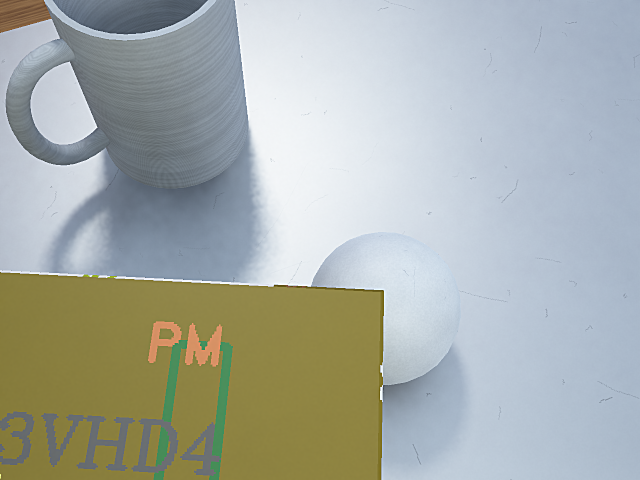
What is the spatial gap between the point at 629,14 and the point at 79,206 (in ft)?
1.10

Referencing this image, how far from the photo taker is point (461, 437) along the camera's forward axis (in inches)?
13.67

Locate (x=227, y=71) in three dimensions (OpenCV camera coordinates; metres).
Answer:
(-0.042, -0.076, 0.351)

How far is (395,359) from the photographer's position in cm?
31.1

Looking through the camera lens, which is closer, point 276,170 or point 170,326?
point 170,326

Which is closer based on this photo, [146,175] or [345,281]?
[345,281]

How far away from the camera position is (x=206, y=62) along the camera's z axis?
1.083 feet

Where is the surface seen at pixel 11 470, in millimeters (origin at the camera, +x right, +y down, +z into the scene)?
(-57, 42, 142)

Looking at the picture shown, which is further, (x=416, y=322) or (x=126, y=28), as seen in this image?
(x=126, y=28)

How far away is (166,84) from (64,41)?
45mm

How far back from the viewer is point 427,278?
31.3 cm

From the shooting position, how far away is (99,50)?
308 millimetres

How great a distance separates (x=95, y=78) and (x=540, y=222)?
228 millimetres

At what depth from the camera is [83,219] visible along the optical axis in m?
0.39

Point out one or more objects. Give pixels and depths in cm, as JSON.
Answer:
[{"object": "mug", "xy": [144, 87], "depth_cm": 32.6}]

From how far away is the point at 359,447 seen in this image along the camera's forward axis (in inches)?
5.69

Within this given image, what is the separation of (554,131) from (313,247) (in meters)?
0.15

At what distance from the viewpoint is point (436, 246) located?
0.39 metres
